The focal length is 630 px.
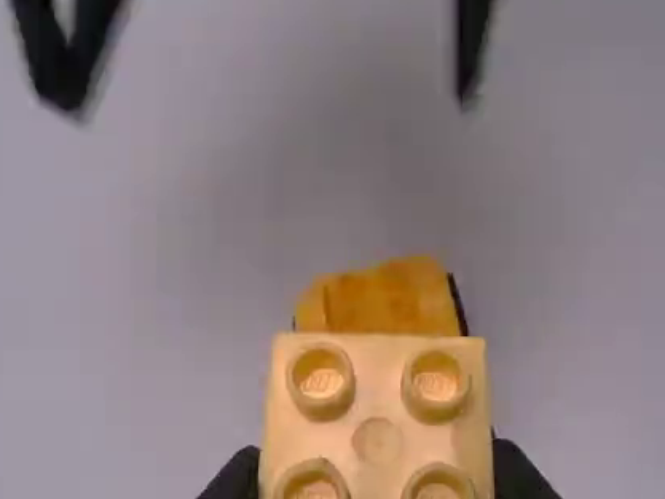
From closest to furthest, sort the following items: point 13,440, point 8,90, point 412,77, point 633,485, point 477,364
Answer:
point 477,364 < point 633,485 < point 13,440 < point 412,77 < point 8,90

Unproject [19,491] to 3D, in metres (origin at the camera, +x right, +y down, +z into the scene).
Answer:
(-0.118, 0.092, 0.242)

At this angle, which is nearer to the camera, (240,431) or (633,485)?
(633,485)

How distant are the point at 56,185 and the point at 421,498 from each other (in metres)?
0.308

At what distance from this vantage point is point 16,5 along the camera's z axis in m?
0.146

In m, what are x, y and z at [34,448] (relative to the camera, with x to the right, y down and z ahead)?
(-0.117, 0.078, 0.251)

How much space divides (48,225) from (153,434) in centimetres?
13.7

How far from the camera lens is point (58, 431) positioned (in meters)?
0.253

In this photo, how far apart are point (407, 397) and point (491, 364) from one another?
0.149 metres

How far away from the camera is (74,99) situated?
155mm

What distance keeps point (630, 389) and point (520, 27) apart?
0.666 feet

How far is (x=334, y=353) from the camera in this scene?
0.295ft

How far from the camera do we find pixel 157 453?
23.7 centimetres

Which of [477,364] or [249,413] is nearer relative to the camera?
[477,364]

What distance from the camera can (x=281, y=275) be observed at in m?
0.270

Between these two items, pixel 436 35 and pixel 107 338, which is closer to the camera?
pixel 107 338

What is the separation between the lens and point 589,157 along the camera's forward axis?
0.875 ft

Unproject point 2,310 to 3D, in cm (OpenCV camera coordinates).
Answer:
(-15.2, 2.8, 29.7)

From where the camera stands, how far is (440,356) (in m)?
0.090

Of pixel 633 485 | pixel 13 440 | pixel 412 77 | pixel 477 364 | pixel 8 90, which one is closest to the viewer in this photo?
pixel 477 364

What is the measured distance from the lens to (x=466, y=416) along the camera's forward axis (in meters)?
0.085

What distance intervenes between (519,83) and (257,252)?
15.1 centimetres

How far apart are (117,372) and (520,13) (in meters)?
0.270
